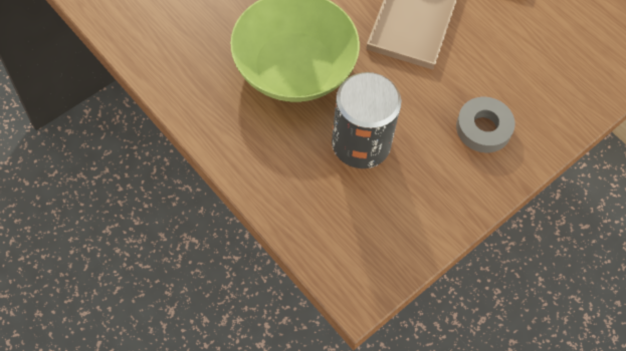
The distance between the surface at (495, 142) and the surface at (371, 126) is 0.187m.
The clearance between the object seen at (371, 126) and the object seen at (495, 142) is 0.086m.
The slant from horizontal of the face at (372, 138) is 90 degrees.
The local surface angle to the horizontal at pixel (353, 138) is 90 degrees.
